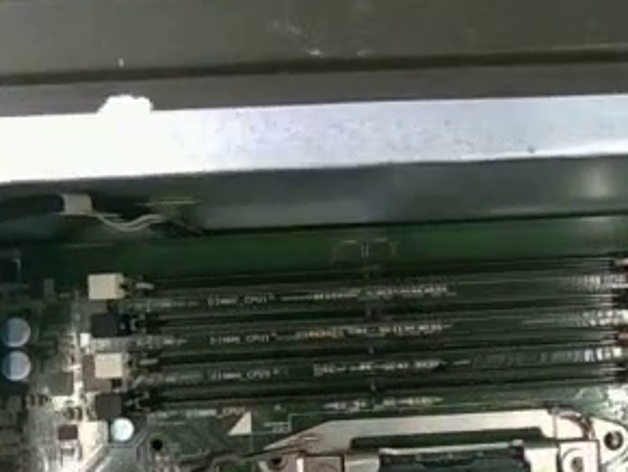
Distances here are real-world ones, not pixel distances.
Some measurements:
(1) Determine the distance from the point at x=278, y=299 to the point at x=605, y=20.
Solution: 0.155 m
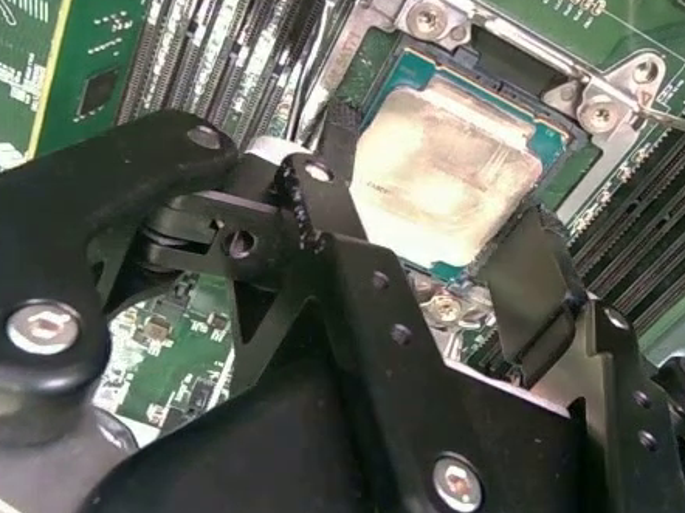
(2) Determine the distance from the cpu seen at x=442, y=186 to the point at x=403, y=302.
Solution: 0.071 m
